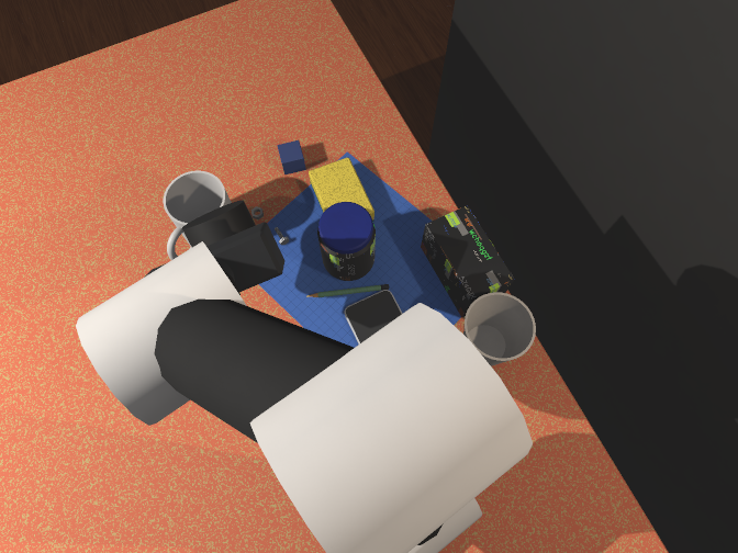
the box near [465, 258] distance from lens (mm): 720
point [187, 201] depth estimate (mm): 778
estimated depth of the block near [291, 157] (mm): 825
